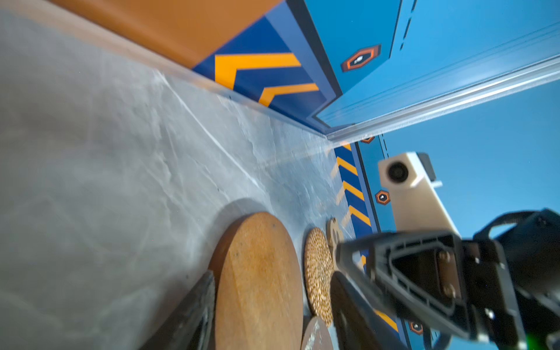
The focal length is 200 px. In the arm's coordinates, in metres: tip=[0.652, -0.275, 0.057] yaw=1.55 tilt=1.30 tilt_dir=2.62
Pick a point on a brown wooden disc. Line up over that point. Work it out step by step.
Brown wooden disc: pixel (253, 263)
Where the gripper would land: (229, 286)
Error right in the picture ≈ 0.021 m
Error up in the picture ≈ 0.013 m
Picture right, in the arm's axes = (cos(yaw), sin(yaw)) = (cos(1.55), sin(1.55)) = (0.021, 1.000)
Picture up, in the arm's axes = (-sin(yaw), cos(yaw)) = (-1.000, 0.021)
Move = error right × picture right + error up × picture up = 0.021 × (0.021, 1.000) + 0.013 × (-1.000, 0.021) = (-0.013, 0.021) m
Goal = tip + move = (0.652, -0.275) + (-0.013, 0.021) = (0.639, -0.254) m
Length of the move = √((-0.013)² + 0.021²) = 0.025 m
Already lined up (within 0.02 m)? 0.025 ≥ 0.02, so no
